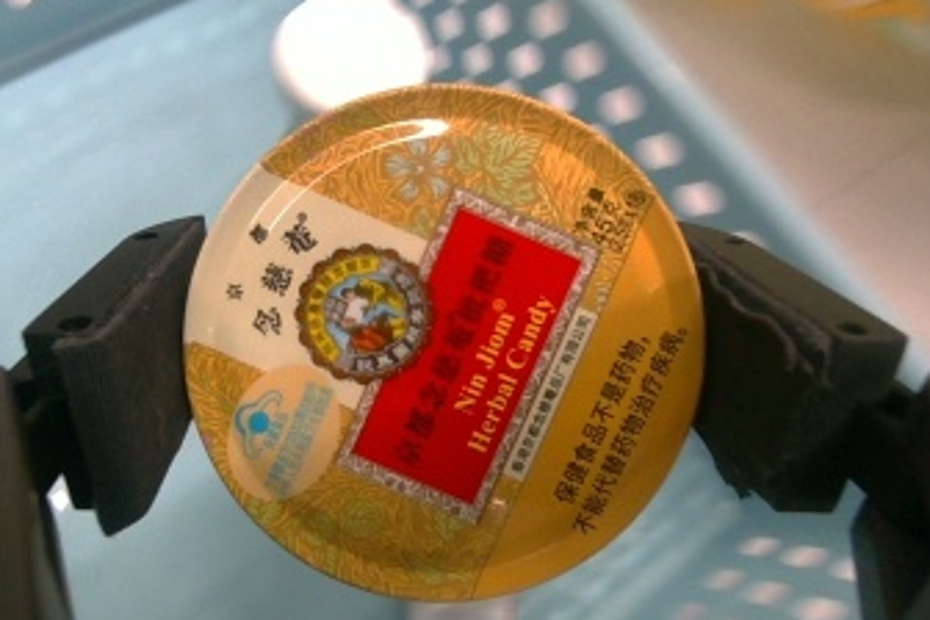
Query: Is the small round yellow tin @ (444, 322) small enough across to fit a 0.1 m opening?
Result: yes
